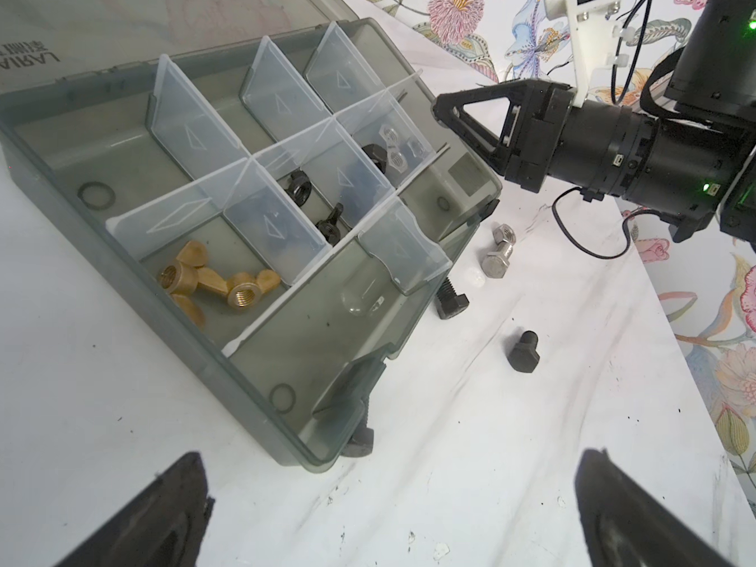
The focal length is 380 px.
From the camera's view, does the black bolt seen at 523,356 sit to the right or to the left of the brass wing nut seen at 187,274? right
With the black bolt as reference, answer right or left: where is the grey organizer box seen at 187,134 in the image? left
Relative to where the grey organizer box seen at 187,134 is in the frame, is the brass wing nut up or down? down
